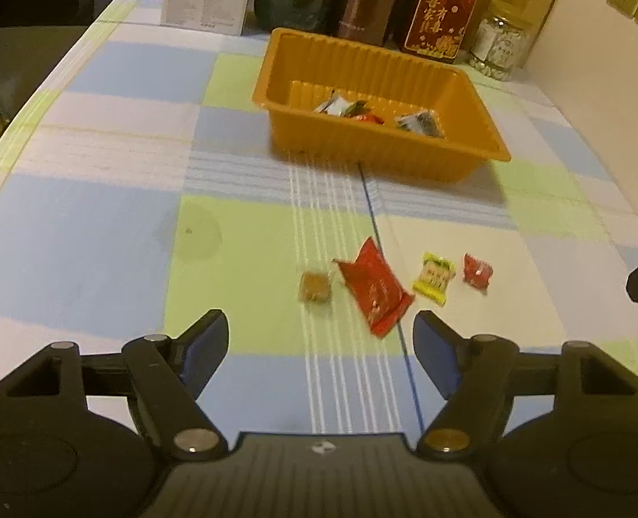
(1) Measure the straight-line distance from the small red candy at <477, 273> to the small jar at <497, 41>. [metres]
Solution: roughly 0.540 metres
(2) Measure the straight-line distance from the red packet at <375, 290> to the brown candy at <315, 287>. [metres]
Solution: roughly 0.045 metres
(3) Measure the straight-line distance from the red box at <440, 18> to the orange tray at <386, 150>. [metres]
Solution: roughly 0.388 metres
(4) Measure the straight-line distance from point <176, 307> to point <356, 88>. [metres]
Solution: roughly 0.398 metres
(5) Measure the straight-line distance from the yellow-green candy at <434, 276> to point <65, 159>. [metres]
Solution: roughly 0.358 metres
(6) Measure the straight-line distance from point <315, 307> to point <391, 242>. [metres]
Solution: roughly 0.108 metres
